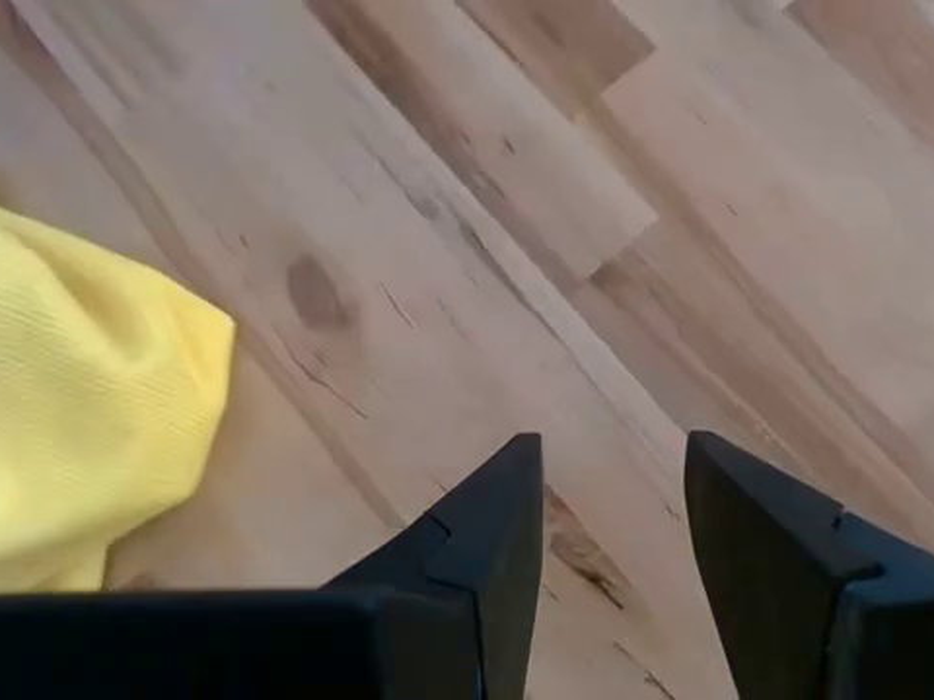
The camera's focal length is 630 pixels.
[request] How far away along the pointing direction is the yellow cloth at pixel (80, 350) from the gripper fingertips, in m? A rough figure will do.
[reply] roughly 0.07 m
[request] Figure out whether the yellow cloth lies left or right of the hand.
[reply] left
